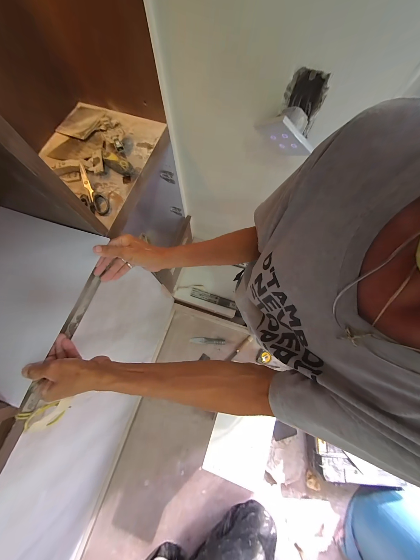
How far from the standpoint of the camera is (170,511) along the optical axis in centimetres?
83.1

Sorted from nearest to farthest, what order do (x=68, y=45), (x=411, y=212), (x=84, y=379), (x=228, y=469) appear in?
(x=411, y=212), (x=84, y=379), (x=68, y=45), (x=228, y=469)

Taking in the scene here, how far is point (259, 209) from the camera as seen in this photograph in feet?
1.27

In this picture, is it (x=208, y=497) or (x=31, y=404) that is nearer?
(x=31, y=404)

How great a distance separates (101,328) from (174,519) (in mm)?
1052

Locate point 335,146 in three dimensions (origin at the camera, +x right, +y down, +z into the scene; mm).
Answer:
(130, -138, 189)

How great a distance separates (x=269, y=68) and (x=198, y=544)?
1625 millimetres

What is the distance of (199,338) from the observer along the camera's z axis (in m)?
1.03

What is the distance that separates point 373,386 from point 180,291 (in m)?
0.83

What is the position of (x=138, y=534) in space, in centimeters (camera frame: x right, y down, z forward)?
(-31.9, 113.2, 80.8)

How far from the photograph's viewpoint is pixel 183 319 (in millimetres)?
1039

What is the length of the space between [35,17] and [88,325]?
592 millimetres

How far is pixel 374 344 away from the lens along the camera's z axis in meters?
0.16

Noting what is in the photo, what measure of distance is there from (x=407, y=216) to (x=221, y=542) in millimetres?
1151

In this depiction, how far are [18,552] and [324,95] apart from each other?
3.721 ft

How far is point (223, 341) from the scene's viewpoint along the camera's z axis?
1009mm

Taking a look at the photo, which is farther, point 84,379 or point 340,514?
point 340,514

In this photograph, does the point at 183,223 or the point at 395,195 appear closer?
the point at 395,195

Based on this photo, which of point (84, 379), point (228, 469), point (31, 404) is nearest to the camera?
point (84, 379)

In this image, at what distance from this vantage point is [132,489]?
847mm

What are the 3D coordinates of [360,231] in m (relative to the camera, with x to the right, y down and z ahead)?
(0.136, -0.044, 0.164)

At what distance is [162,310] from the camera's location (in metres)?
0.89

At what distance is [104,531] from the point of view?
0.81m
